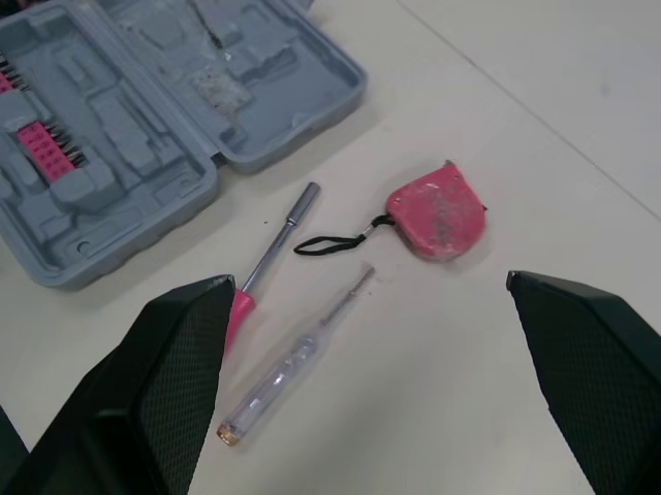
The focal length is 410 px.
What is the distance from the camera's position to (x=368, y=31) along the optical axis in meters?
0.338

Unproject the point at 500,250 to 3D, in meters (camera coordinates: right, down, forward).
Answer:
(0.111, 0.002, 0.271)

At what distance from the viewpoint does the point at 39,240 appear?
0.769 ft

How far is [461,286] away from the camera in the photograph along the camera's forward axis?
25.9 centimetres

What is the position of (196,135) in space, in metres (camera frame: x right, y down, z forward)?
(-0.093, -0.075, 0.272)

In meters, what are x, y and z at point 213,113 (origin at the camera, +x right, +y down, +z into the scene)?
(-0.084, -0.092, 0.280)

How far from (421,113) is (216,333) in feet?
0.882

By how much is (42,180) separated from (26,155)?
0.077 feet

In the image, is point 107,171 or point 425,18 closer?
point 107,171

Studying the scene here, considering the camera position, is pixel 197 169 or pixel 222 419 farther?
pixel 197 169

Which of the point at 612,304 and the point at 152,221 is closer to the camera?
the point at 612,304

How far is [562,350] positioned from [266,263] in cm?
19.1

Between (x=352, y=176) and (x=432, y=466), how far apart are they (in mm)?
184

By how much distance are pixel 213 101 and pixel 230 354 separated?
173 mm

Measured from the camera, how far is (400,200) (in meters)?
0.264

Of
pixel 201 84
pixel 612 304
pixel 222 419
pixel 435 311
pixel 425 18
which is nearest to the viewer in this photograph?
pixel 612 304

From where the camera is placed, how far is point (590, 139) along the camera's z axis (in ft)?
1.035

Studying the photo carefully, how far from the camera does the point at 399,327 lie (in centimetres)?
24.5

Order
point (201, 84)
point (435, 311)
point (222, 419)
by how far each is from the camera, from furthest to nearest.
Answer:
point (201, 84) → point (435, 311) → point (222, 419)

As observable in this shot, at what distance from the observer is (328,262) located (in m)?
0.257

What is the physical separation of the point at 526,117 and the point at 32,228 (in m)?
0.351

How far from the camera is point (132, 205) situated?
0.825 feet

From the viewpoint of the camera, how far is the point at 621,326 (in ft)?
0.219
